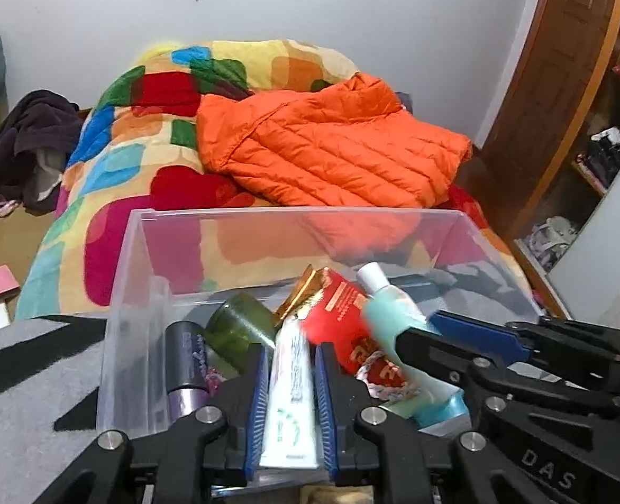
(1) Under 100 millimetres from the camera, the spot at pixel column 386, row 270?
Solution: Nope
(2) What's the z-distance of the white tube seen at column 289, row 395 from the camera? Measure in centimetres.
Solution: Roughly 9.7 centimetres from the viewpoint.
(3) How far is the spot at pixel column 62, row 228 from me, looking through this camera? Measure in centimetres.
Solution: Somewhere near 37.6 centimetres.
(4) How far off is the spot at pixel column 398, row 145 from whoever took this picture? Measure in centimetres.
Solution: The spot at pixel column 398, row 145 sits about 51.3 centimetres away.
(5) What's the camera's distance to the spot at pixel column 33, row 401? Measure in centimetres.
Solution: I'd estimate 13.3 centimetres.
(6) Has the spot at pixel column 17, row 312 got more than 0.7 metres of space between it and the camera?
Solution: Nope
